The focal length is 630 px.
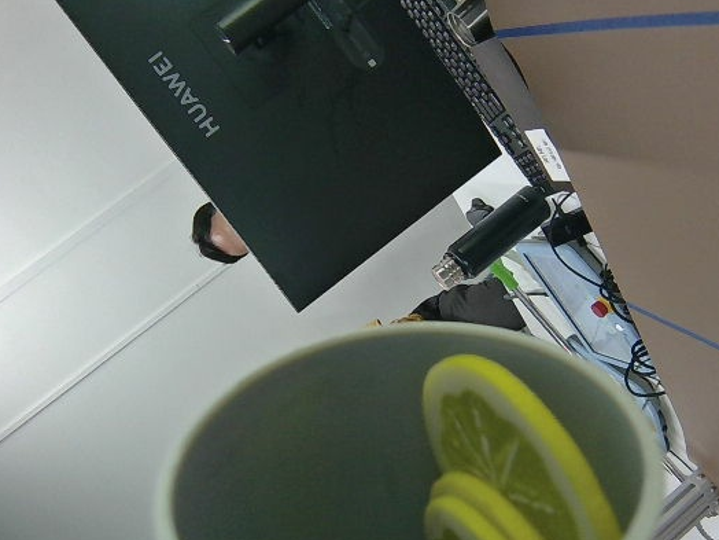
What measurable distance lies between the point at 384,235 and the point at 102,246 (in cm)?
192.5

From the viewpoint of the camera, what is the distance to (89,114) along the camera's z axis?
229.6 cm

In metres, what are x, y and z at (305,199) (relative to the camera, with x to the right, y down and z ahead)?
(-0.062, -0.080, 0.728)

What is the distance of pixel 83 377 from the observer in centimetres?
245.3

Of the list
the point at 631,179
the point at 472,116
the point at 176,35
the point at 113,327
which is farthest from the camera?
the point at 113,327

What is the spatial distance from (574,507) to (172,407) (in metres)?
2.649

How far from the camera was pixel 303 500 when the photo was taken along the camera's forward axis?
0.146 m

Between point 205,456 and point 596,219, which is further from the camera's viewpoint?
point 596,219

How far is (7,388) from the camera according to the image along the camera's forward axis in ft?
7.818

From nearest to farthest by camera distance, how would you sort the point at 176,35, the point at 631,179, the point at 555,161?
the point at 631,179 → the point at 176,35 → the point at 555,161

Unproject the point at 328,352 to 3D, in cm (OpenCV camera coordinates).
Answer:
(-0.7, 1.8, 14.1)

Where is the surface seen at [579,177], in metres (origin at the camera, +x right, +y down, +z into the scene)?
(0.252, -0.105, 0.724)

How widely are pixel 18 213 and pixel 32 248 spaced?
0.130 metres

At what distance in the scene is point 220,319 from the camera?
101.57 inches

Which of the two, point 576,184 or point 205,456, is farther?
point 576,184

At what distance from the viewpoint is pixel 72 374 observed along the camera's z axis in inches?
96.12

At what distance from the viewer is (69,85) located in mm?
2260

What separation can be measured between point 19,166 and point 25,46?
0.413 meters

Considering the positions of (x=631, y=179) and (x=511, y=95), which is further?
(x=511, y=95)

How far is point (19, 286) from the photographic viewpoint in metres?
2.332

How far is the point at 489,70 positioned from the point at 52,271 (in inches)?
80.07

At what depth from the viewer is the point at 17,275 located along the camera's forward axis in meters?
2.323

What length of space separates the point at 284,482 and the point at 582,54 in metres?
0.544
